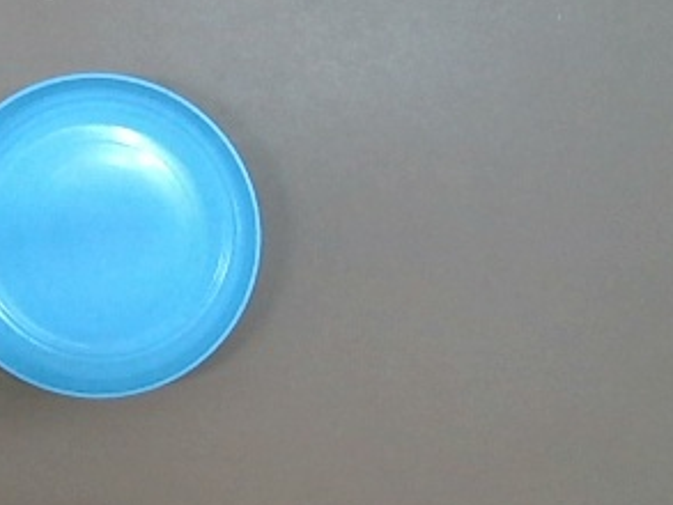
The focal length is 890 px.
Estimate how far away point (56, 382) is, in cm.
55.2
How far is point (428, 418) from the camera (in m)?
0.580
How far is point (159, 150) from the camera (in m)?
0.544
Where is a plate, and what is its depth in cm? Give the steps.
Pixel: (95, 203)
Edge pixels: (97, 74), (97, 395)
Span in the image = 395 - 74 = 321 px
Actual span ~ 19.7 cm
Distance = focal length * actual span / span in the image = 890 * 19.7 / 321 = 54.6 cm
